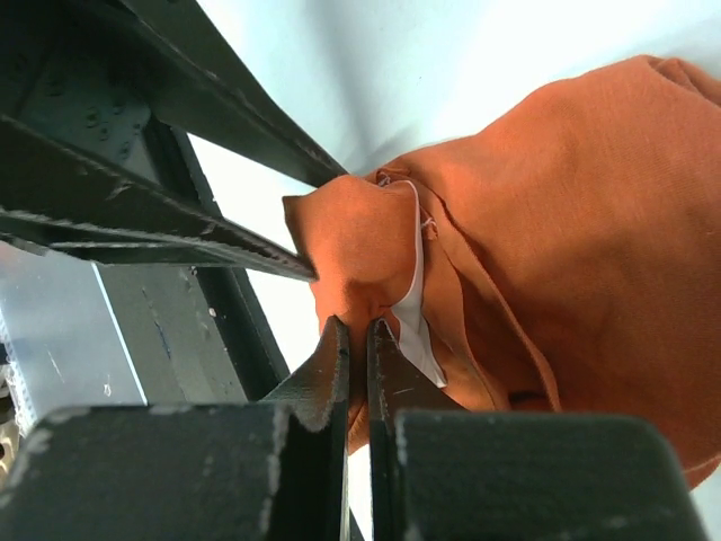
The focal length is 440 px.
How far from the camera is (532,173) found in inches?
4.52

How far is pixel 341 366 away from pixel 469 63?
102 mm

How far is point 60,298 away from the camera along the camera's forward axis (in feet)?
1.349

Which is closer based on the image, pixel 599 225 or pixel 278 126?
pixel 599 225

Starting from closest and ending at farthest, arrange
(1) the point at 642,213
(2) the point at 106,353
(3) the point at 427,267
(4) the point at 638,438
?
(4) the point at 638,438 < (1) the point at 642,213 < (3) the point at 427,267 < (2) the point at 106,353

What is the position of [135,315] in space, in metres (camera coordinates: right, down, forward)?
(-0.160, 0.033, 0.311)

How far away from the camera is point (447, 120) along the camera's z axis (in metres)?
0.148

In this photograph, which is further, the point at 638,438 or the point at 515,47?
the point at 515,47

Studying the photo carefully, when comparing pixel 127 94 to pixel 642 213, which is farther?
pixel 127 94

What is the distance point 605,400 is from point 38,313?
20.86 inches

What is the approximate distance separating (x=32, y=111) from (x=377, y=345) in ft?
0.364

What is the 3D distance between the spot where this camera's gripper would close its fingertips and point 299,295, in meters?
0.066

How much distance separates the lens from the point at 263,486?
0.033 metres

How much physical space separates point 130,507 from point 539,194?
0.108 meters

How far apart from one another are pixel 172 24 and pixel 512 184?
96 mm

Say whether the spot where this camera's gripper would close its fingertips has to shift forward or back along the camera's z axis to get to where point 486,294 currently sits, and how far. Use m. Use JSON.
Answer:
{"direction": "back", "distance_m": 0.020}

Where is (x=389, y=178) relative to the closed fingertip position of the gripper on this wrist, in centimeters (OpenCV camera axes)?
(0.9, -4.7, 0.4)

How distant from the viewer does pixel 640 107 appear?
0.320ft

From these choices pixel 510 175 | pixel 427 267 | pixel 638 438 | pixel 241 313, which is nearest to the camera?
pixel 638 438

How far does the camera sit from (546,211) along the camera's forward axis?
113 millimetres

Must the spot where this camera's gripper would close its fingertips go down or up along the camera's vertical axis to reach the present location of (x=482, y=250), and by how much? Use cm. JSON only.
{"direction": "up", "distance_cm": 2.2}

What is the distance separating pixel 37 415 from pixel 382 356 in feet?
1.963

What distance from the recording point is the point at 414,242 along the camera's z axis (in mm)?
144

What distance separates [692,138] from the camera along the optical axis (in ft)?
0.303

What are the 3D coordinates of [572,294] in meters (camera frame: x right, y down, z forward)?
(0.052, 0.007, 0.112)

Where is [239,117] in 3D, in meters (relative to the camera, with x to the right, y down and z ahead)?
(-0.038, -0.045, 0.134)

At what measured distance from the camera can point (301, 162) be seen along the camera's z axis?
0.490ft
